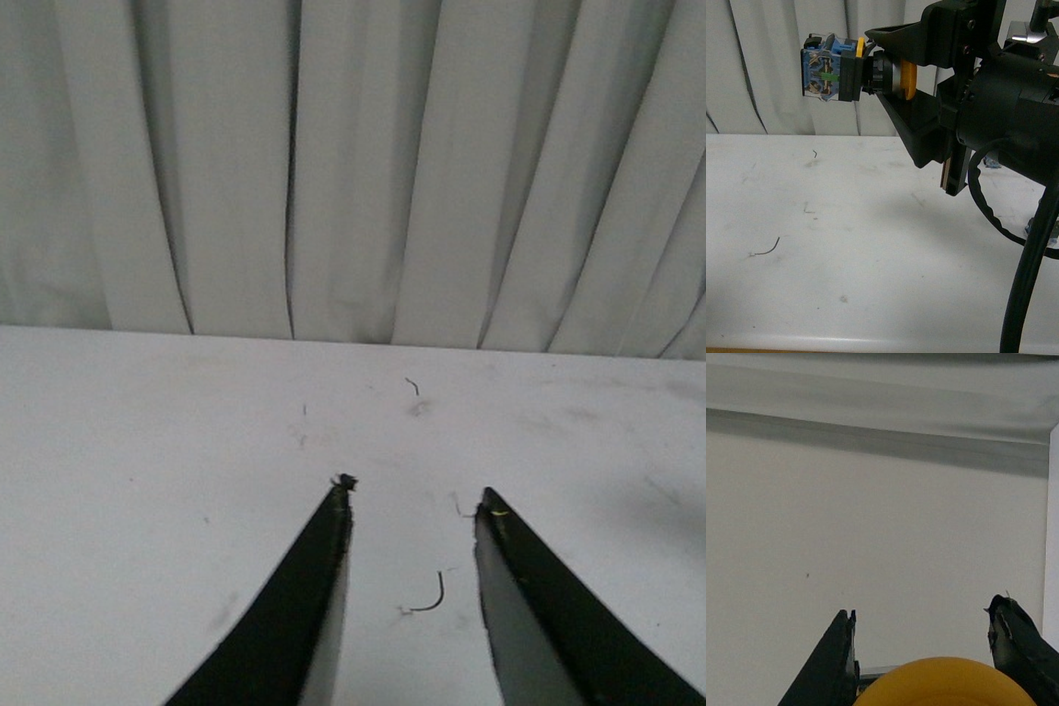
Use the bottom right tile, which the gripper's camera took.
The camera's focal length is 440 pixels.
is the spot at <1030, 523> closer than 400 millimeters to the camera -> No
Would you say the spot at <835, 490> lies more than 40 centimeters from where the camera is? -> Yes
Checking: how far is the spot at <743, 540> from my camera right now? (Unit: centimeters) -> About 78 centimeters
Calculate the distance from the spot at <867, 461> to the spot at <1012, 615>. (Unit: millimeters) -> About 730 millimeters
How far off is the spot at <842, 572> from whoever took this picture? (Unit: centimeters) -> About 78 centimeters
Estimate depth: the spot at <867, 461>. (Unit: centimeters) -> About 80 centimeters
